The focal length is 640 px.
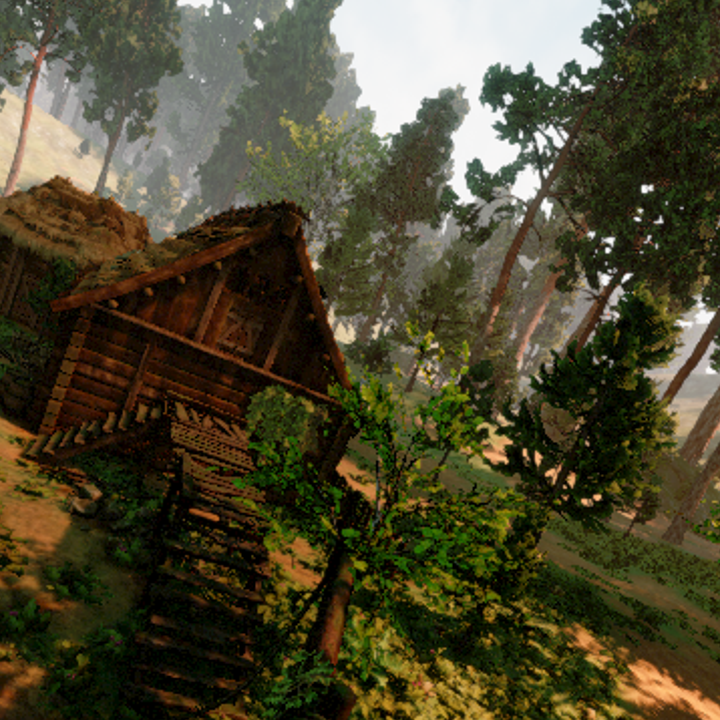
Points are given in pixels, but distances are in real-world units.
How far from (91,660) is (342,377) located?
1164cm

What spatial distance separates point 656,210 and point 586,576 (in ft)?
81.7

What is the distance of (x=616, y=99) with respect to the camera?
4371 cm

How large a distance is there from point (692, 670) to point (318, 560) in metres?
11.1

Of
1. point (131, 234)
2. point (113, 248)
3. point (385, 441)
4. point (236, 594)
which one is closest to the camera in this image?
point (385, 441)

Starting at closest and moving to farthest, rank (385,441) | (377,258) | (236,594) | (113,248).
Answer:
(385,441) → (236,594) → (113,248) → (377,258)

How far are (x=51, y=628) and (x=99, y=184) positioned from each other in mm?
81860

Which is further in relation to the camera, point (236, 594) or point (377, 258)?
point (377, 258)

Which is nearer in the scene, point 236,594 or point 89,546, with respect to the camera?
point 236,594

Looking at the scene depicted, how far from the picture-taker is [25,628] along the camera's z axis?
828 cm

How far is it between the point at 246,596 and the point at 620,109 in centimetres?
4360

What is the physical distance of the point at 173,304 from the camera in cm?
1759

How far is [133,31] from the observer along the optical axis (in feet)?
259

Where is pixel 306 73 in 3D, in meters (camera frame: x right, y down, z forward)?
(-6.78, -34.20, 86.68)

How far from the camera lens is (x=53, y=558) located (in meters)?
10.3

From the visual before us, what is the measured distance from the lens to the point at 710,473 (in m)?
37.0

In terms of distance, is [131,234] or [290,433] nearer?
[290,433]

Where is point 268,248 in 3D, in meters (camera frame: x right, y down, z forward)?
(-2.51, -2.86, 18.18)

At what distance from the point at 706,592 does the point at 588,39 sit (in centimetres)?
3819

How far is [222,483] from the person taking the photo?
11721 mm

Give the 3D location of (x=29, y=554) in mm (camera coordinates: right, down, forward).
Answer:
(-5491, 3228, 10101)

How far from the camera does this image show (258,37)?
87311mm

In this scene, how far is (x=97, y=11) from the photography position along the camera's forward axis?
7348 cm
